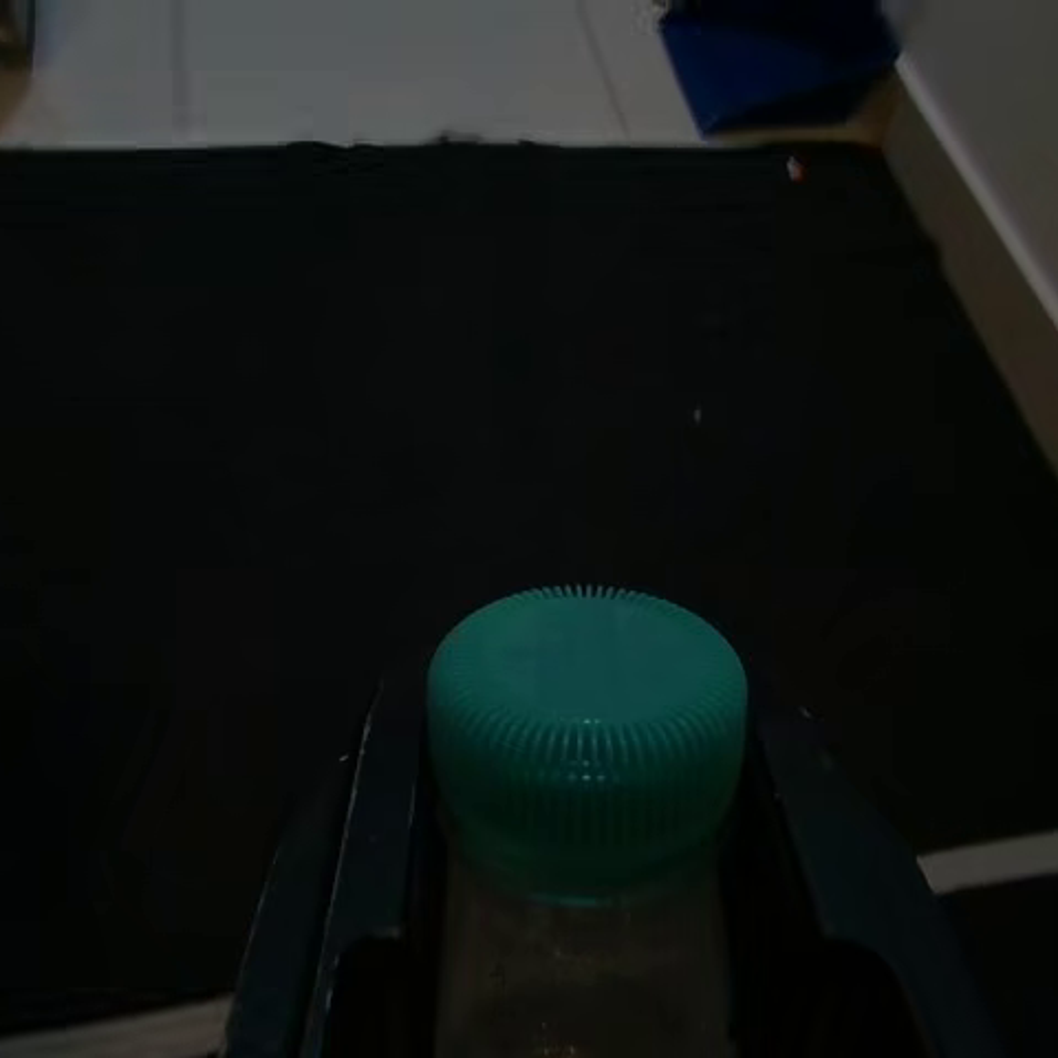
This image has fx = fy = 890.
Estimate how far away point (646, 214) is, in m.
0.913
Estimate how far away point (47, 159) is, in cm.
89.2
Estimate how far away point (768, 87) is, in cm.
103.6
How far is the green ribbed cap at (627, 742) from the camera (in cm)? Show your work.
True size: about 2.6 cm
Edge pixels: (430, 742), (743, 742)
Size in pixels = 743 - 430 = 313 px
Distance from the camera = focal length * true size / size in pixels = 890 * 2.6 / 313 = 7.4 cm
